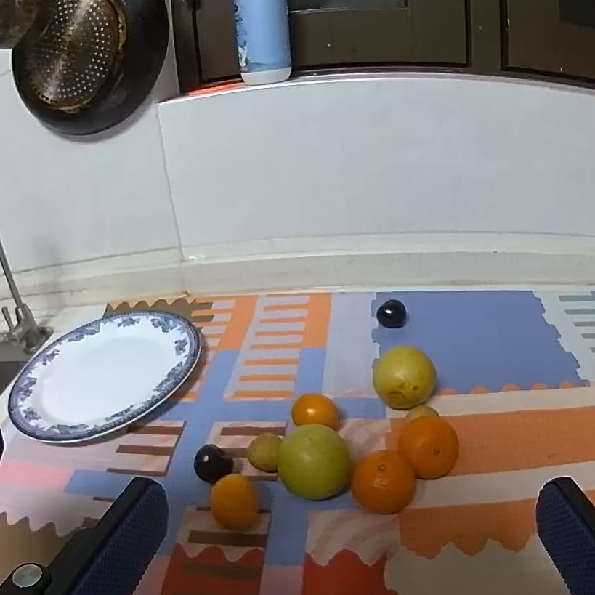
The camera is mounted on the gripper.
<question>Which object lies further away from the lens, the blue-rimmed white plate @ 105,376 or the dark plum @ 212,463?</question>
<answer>The blue-rimmed white plate</answer>
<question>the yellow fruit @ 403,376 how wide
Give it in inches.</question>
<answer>2.0 in</answer>
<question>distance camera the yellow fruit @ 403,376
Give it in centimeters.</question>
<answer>33.6 cm</answer>
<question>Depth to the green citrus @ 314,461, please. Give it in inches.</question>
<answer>10.6 in</answer>
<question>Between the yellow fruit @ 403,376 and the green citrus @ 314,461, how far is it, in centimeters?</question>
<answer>10.2 cm</answer>
